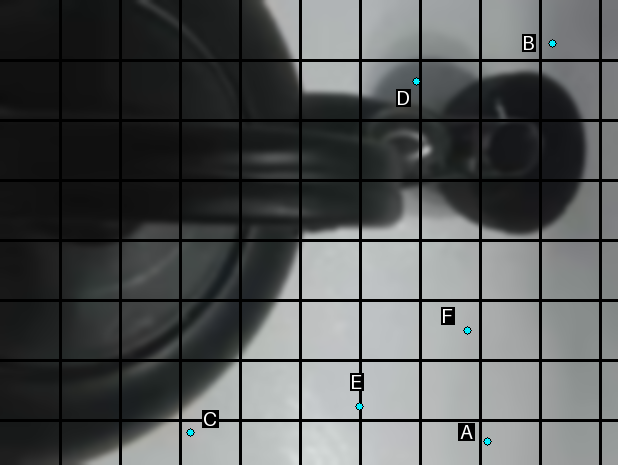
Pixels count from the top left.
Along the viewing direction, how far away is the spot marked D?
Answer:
37.9 cm.
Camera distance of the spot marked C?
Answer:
34.9 cm.
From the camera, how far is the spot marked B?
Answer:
40.4 cm.
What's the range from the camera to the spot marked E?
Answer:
37.5 cm.
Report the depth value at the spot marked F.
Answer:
39.3 cm.
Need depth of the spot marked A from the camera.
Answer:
40.0 cm.
